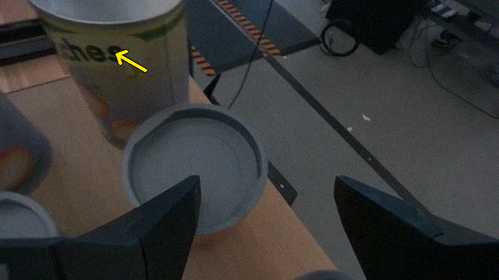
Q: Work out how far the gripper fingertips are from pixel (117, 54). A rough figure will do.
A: Pixel (117, 54) is 9 cm away.
